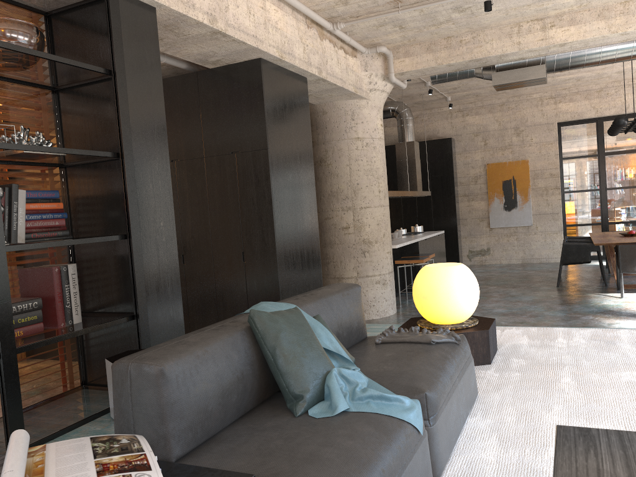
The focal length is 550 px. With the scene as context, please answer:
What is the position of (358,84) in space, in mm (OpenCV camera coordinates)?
(528, -2004, 7151)

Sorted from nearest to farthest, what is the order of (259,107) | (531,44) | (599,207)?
(259,107), (531,44), (599,207)

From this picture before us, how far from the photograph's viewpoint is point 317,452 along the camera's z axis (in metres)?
1.63

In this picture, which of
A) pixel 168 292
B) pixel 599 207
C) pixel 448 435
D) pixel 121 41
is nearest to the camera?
pixel 448 435

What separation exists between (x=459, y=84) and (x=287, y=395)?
9796mm

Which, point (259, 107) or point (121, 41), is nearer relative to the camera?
point (121, 41)

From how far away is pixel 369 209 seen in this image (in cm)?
759

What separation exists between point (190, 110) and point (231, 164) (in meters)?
0.72

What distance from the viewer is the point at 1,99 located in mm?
3362

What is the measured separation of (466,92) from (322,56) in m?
6.28

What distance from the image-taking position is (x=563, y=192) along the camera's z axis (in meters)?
12.4

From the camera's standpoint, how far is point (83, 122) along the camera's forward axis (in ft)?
12.0

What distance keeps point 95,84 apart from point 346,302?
2190 mm

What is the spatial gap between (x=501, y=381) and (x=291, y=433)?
1911 mm

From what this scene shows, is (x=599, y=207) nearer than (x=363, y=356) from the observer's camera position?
No

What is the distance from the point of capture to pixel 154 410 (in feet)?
5.43

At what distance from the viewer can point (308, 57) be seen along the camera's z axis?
19.0 feet

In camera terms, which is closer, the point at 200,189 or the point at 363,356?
the point at 363,356

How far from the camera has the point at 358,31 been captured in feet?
21.6

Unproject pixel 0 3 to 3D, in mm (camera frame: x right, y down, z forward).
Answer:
(-1953, -1445, 3386)

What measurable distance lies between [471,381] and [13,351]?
2.31m

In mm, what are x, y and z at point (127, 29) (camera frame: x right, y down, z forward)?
(-1213, -1327, 3497)

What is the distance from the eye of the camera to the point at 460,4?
5.96 metres
